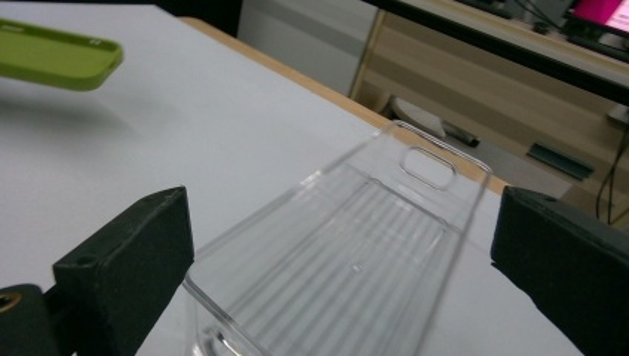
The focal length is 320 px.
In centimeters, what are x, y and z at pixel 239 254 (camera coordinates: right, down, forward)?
(-4.1, 4.2, 17.7)

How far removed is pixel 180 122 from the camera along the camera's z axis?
34.4 cm

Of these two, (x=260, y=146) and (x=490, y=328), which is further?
(x=260, y=146)

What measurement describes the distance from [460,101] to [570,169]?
48.0 cm

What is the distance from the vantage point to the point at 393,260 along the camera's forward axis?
10.49 inches

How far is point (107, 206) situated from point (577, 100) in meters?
1.423

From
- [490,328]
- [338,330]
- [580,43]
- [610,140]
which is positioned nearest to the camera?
[338,330]

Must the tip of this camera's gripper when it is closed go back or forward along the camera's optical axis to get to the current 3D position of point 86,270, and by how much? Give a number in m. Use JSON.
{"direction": "back", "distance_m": 0.057}

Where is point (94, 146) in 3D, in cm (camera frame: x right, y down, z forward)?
(-19.3, -2.8, 28.1)

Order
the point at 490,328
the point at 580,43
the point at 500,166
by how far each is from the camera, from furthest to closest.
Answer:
the point at 500,166 > the point at 580,43 > the point at 490,328

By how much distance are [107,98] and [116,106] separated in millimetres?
18

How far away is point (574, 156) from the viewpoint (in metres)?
1.190

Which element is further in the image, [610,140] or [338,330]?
[610,140]

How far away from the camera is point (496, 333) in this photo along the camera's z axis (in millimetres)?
235

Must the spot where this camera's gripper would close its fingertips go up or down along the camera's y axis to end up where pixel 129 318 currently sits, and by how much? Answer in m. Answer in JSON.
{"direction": "down", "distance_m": 0.022}

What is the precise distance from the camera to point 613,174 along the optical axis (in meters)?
1.144

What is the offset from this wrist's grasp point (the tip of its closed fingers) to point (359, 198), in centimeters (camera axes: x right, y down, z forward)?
(3.7, 1.4, 20.7)

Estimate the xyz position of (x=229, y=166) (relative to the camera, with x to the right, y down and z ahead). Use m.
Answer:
(-0.080, -0.010, 0.307)

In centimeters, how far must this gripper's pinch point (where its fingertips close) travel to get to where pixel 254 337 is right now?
12.4

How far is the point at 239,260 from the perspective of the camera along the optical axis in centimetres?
18.2

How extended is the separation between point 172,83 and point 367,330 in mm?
365

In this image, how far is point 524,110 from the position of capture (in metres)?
1.224

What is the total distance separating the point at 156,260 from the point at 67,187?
0.716ft

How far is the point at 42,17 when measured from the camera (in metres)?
0.465

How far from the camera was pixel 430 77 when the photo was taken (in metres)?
1.375

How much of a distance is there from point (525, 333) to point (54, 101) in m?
0.465

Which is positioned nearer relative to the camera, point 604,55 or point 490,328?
point 490,328
